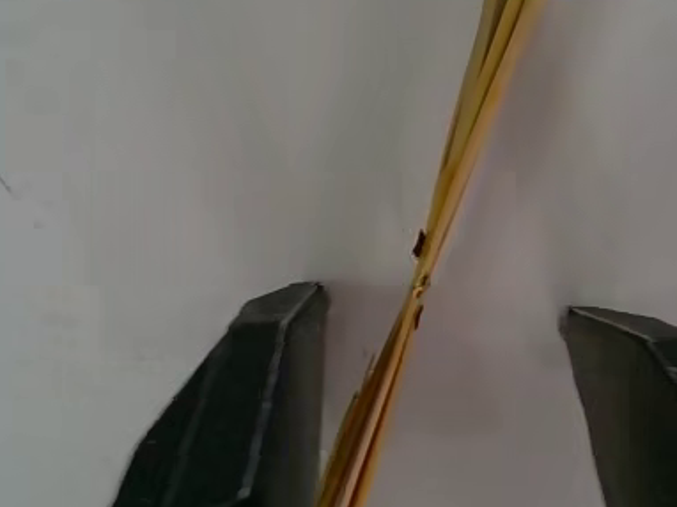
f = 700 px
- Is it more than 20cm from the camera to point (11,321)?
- No.
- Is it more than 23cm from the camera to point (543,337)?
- No.
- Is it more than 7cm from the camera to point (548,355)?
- Yes.
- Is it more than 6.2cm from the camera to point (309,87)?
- Yes.
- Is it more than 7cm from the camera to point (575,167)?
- Yes.
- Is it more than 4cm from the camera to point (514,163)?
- Yes.
